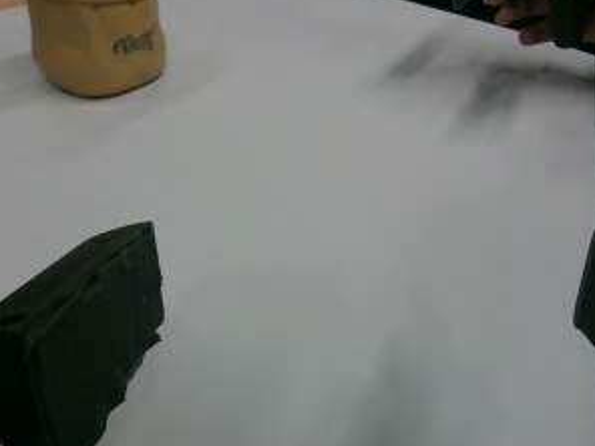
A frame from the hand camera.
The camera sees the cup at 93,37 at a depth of 11.0 in.
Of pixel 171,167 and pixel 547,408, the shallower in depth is pixel 547,408.
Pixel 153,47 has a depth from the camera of 12.4 in.
